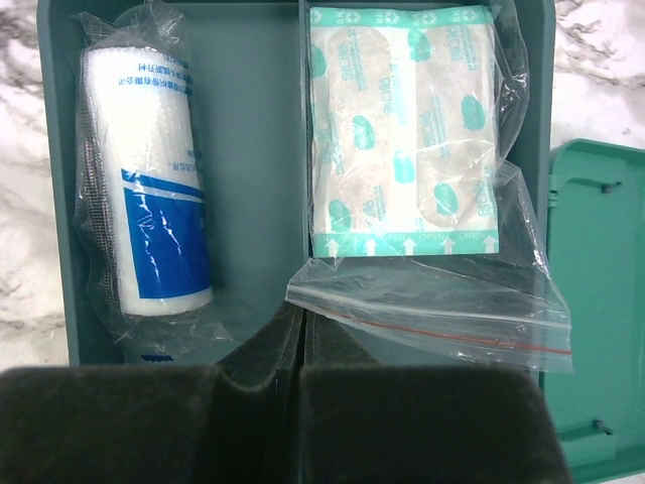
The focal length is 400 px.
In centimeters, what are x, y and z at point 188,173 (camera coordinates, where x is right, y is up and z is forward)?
(-4.4, 2.2, 12.7)

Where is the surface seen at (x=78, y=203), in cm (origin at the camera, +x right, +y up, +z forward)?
(-7.7, 1.3, 12.3)

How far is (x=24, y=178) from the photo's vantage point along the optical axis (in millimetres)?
307

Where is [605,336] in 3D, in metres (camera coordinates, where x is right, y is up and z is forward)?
(0.214, -0.070, 0.298)

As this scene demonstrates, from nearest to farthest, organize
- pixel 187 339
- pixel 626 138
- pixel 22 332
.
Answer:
pixel 187 339 < pixel 22 332 < pixel 626 138

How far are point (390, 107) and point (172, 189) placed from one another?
77mm

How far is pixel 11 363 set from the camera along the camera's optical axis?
1.005 ft

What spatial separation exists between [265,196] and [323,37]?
58mm

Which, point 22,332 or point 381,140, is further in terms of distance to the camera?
point 22,332

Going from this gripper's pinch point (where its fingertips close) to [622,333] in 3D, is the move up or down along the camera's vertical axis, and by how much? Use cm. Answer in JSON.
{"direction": "down", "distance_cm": 4.9}

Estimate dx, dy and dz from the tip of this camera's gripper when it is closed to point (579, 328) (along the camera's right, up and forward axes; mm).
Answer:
(197, -44, 145)

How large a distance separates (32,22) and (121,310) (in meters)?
0.311

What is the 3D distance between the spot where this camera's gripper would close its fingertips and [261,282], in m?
0.019

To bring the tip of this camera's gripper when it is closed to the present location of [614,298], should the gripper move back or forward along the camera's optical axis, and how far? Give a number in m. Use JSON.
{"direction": "forward", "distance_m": 0.150}

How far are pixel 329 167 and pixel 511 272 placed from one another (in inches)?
2.83

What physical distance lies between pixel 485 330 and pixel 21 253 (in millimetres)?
342

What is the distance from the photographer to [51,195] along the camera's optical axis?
0.310 metres

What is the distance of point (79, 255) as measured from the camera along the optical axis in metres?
0.125

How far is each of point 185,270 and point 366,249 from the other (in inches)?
2.37

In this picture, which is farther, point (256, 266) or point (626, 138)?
point (626, 138)

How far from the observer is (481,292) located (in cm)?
13.4

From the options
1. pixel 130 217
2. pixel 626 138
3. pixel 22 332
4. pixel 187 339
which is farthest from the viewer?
pixel 626 138

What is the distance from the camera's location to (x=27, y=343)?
0.308 m

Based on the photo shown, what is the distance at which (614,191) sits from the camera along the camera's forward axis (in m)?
0.286

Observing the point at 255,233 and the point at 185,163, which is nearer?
the point at 185,163

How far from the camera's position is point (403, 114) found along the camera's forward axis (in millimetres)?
137

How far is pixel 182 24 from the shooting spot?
0.130 m
